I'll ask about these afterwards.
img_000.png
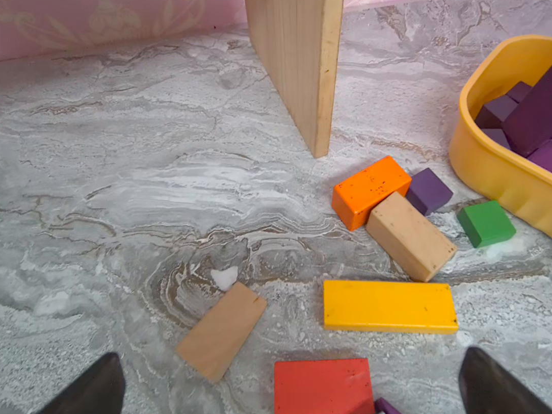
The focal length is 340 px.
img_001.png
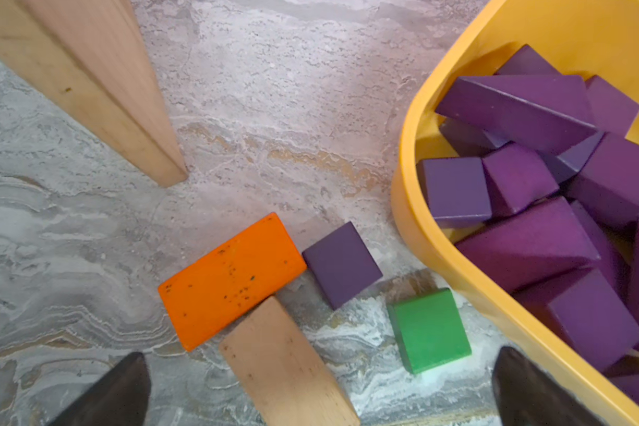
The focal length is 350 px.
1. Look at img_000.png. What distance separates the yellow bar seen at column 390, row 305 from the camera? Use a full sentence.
The yellow bar seen at column 390, row 305 sits 9.4 in from the camera.
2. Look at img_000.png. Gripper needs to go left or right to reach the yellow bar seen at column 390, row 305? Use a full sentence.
The yellow bar seen at column 390, row 305 is positioned to the gripper's right.
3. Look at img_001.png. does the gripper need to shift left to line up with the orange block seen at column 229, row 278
Yes
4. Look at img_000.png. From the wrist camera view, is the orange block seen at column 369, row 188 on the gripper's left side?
No
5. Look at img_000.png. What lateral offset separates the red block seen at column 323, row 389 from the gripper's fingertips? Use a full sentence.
The lateral move that lines the hand up with the red block seen at column 323, row 389 is 0.7 in to the right.
